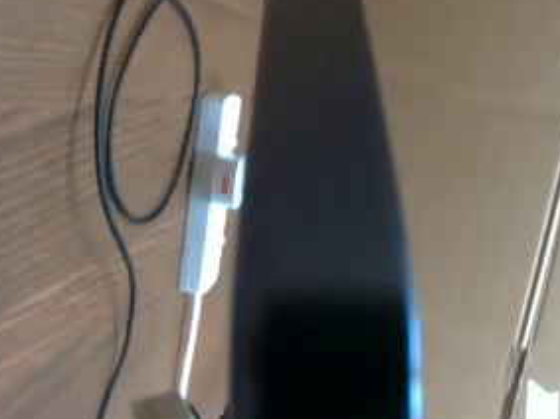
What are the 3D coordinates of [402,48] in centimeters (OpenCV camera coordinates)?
(19.0, -24.9, 97.1)

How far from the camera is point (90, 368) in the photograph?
1.676 ft

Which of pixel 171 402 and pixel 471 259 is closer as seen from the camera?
pixel 171 402

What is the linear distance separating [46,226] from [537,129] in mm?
776

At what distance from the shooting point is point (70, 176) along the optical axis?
16.40 inches

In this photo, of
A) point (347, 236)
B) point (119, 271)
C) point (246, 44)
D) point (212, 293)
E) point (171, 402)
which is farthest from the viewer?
point (212, 293)

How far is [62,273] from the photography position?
436 millimetres

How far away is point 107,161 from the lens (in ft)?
1.50

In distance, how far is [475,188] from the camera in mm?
990

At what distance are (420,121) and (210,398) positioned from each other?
20.18 inches

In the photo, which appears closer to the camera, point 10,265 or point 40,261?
point 10,265

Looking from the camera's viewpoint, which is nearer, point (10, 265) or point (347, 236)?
point (347, 236)

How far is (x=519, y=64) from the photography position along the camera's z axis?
36.91 inches

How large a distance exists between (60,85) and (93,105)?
0.04m

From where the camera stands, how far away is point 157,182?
561 mm

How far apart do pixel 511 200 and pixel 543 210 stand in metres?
0.05

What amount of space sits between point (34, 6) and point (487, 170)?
78.3 centimetres

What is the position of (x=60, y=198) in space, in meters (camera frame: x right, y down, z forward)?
(-0.137, -0.007, 0.412)

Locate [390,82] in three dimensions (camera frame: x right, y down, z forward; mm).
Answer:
(173, -199, 986)

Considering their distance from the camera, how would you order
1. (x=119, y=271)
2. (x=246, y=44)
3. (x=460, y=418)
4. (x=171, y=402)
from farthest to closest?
(x=460, y=418) → (x=246, y=44) → (x=119, y=271) → (x=171, y=402)

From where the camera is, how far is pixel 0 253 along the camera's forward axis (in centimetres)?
36.6

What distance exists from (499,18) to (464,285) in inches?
16.54

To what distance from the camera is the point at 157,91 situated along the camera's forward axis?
520 millimetres
